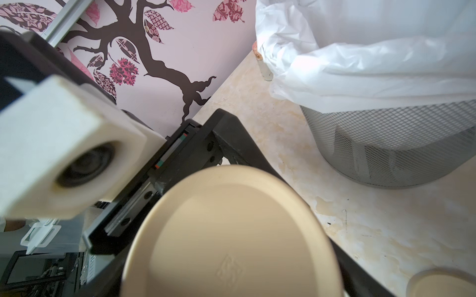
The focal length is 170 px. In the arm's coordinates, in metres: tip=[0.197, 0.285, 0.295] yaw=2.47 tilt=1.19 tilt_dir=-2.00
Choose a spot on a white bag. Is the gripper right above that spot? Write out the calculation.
White bag: pixel (351, 55)
Spot straight below the gripper: (233, 237)
Offset right in the image ≈ 0.089 m
Offset up in the image ≈ 0.082 m
Image right, in the arm's axes = (cos(yaw), sin(yaw)) = (cos(2.47), sin(2.47)) = (-0.783, 0.622)
Image up, in the arm's axes = (-sin(yaw), cos(yaw)) = (-0.622, -0.783)
Move = offset right * image right + offset up * image up = 0.089 * (-0.783, 0.622) + 0.082 * (-0.622, -0.783) = (-0.121, -0.009) m
Target = tip + move = (0.197, 0.285) + (-0.121, -0.009) = (0.076, 0.276) m
Distance to move = sqrt((-0.121)^2 + (-0.009)^2) = 0.121 m
Lined up (within 0.02 m)? 0.121 >= 0.02, so no
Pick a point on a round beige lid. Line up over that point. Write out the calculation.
Round beige lid: pixel (425, 289)
Spot straight below the gripper: (233, 237)
Offset right in the image ≈ 0.122 m
Offset up in the image ≈ -0.025 m
Image right, in the arm's axes = (cos(yaw), sin(yaw)) = (cos(2.47), sin(2.47)) = (-0.783, 0.622)
Image up, in the arm's axes = (-sin(yaw), cos(yaw)) = (-0.622, -0.783)
Move = offset right * image right + offset up * image up = 0.122 * (-0.783, 0.622) + (-0.025) * (-0.622, -0.783) = (-0.080, 0.095) m
Target = tip + move = (0.197, 0.285) + (-0.080, 0.095) = (0.117, 0.380) m
Distance to move = sqrt((-0.080)^2 + 0.095^2) = 0.124 m
Lined up to begin with (within 0.02 m)? 0.124 >= 0.02, so no
